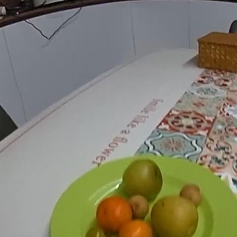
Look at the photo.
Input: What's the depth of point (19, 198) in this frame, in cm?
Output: ~36.5 cm
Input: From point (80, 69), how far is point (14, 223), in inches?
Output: ~50.3 in
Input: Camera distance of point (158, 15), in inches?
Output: ~74.8 in
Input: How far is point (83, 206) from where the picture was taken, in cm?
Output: ~31.7 cm
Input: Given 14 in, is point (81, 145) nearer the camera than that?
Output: no
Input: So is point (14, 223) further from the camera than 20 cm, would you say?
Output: yes
